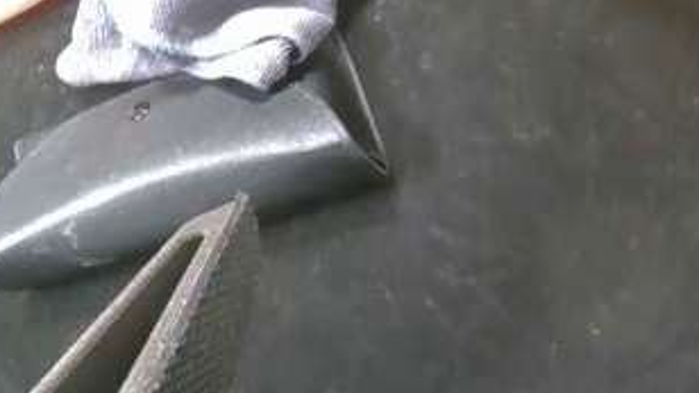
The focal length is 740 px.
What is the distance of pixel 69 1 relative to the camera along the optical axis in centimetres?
39.2

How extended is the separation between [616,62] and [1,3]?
28.7 cm

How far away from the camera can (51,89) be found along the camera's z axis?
0.383m

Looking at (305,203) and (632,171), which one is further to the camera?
(305,203)

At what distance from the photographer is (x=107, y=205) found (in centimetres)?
31.1

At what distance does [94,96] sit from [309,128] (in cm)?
13.6

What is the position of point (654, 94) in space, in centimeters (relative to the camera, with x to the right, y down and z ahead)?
(11.9, -4.0, 27.6)

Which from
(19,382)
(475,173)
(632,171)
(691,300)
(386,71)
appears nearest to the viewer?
(691,300)

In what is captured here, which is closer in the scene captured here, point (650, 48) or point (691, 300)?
point (691, 300)

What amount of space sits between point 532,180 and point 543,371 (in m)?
0.075

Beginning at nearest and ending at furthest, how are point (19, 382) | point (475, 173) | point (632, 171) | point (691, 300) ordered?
point (691, 300) → point (632, 171) → point (475, 173) → point (19, 382)

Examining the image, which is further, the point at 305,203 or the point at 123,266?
the point at 123,266

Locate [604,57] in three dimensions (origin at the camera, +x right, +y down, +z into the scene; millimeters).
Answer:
(102, -55, 288)

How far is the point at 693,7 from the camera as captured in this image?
0.918 feet

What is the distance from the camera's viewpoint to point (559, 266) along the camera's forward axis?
0.893 feet

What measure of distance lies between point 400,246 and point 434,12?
10.2 cm

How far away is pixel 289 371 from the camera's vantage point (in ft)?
0.990

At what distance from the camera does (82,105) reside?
1.228 feet

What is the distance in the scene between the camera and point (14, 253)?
1.062 ft

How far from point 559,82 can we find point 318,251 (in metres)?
0.119

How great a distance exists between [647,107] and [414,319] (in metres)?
0.123

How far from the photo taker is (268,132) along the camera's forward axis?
0.292 m

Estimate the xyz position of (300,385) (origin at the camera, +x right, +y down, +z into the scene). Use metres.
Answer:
(-0.019, 0.076, 0.298)
